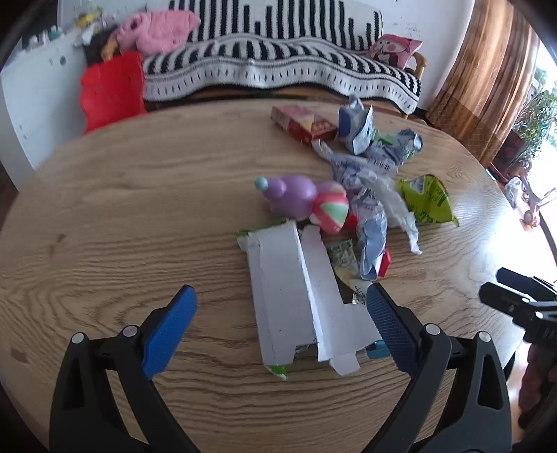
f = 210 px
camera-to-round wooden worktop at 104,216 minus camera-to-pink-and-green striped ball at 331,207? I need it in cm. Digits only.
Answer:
2.8
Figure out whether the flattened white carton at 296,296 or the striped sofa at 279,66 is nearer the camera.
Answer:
flattened white carton
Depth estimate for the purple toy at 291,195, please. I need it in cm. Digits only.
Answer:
15.2
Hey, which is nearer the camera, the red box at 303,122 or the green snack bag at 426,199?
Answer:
green snack bag
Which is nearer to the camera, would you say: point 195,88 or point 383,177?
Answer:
point 383,177
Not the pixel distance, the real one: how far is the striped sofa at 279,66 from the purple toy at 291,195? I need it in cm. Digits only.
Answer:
84.2
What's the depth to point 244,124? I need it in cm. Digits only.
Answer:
29.8
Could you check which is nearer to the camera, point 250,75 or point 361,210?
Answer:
point 361,210
